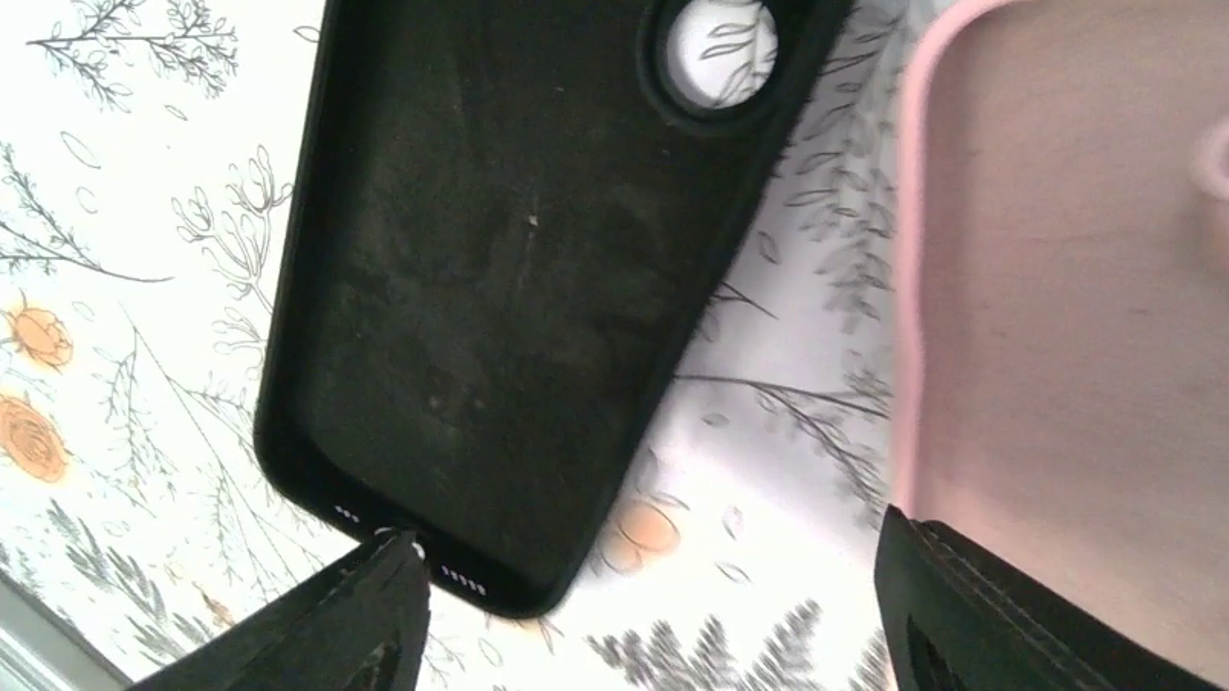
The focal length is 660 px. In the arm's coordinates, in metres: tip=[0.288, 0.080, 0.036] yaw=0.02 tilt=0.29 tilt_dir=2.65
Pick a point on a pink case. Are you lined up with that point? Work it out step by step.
Pink case: pixel (1101, 309)
Going straight down, the gripper lands at: (708, 458)
Error right in the image ≈ 0.060 m
Error up in the image ≈ 0.034 m
Image right, in the arm's axes = (cos(yaw), sin(yaw)) = (cos(0.02), sin(0.02)) = (1.000, 0.020)
Image up, in the arm's axes = (-sin(yaw), cos(yaw)) = (-0.020, 1.000)
Move = error right × image right + error up × image up = 0.060 × (1.000, 0.020) + 0.034 × (-0.020, 1.000) = (0.059, 0.035) m
Target = tip + move = (0.288, 0.080) + (0.059, 0.035) = (0.347, 0.115) m
Distance to move = √(0.059² + 0.035²) = 0.069 m
Lined up (within 0.02 m)? 0.069 ≥ 0.02, so no
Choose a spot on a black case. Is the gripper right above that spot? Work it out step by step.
Black case: pixel (505, 294)
Going straight down, the gripper lands at: (708, 458)
Error right in the image ≈ -0.037 m
Error up in the image ≈ 0.032 m
Image right, in the arm's axes = (cos(yaw), sin(yaw)) = (cos(0.02), sin(0.02)) = (1.000, 0.020)
Image up, in the arm's axes = (-sin(yaw), cos(yaw)) = (-0.020, 1.000)
Move = error right × image right + error up × image up = -0.037 × (1.000, 0.020) + 0.032 × (-0.020, 1.000) = (-0.038, 0.031) m
Target = tip + move = (0.288, 0.080) + (-0.038, 0.031) = (0.250, 0.111) m
Distance to move = √((-0.038)² + 0.031²) = 0.049 m
Lined up (within 0.02 m)? 0.049 ≥ 0.02, so no
